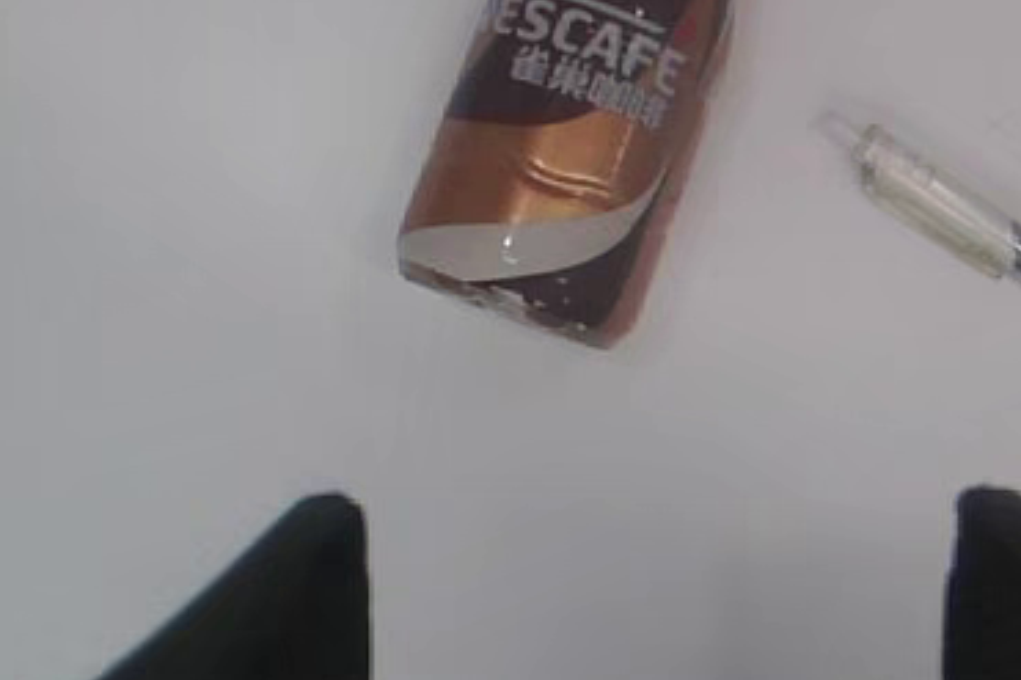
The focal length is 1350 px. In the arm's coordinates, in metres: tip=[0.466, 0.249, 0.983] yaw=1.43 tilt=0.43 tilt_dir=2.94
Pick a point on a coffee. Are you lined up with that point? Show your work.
Coffee: pixel (590, 100)
Going straight down, the gripper lands at: (621, 406)
Error right in the image: about -0.009 m
Error up in the image: about 0.070 m
Image right, in the arm's axes = (cos(yaw), sin(yaw)) = (cos(1.43), sin(1.43)) = (0.140, 0.990)
Image up, in the arm's axes = (-sin(yaw), cos(yaw)) = (-0.990, 0.140)
Move = error right * image right + error up * image up = -0.009 * (0.140, 0.990) + 0.070 * (-0.990, 0.140) = (-0.071, 0.001) m
New position = tip + move = (0.466, 0.249) + (-0.071, 0.001) = (0.395, 0.250) m
Distance to move = sqrt((-0.071)^2 + 0.001^2) = 0.071 m
Lined up (within 0.02 m)? 0.071 >= 0.02, so no
